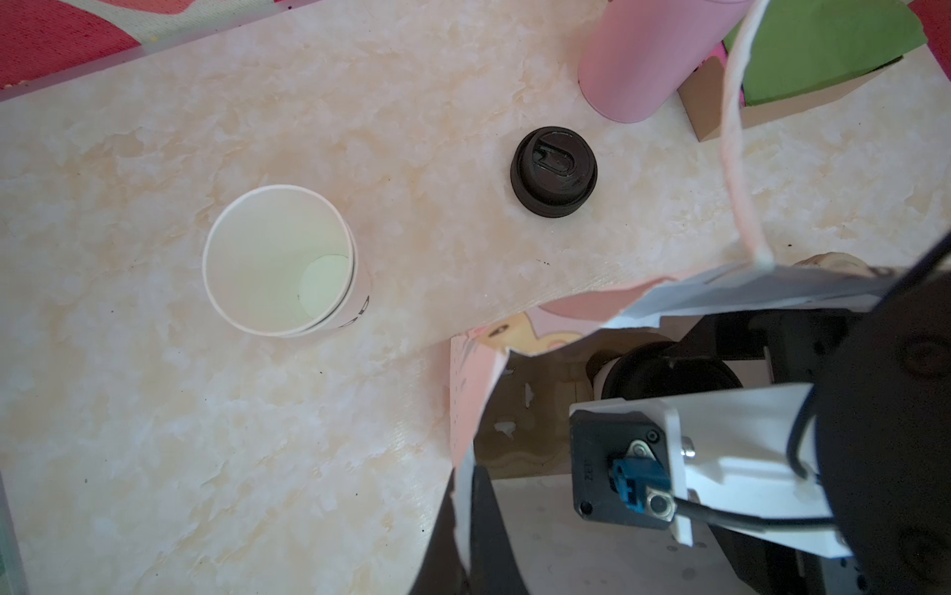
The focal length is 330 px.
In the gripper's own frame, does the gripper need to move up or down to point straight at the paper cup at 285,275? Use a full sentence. In gripper coordinates, pointing straight at the paper cup at 285,275 requires the gripper to move down.
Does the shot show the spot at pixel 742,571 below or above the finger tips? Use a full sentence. The spot at pixel 742,571 appears below the finger tips in the shot.
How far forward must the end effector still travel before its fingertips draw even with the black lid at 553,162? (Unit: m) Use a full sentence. The axial distance from the jaws to the black lid at 553,162 is 0.294 m.
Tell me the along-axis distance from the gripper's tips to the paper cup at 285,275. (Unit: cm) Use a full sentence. Along where the gripper points, the separation between its tips and the paper cup at 285,275 is 19.2 cm.
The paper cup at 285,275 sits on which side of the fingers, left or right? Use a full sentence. From the hand's current position, the paper cup at 285,275 is to the left.
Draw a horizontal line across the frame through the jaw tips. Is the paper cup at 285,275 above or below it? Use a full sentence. The paper cup at 285,275 appears above the jaw tips in the frame.
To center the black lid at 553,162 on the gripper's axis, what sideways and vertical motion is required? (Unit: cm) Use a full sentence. In the tool frame, pointing the fingers straight at the black lid at 553,162 calls for a shift of 8.5 cm to the right and 4.5 cm up.
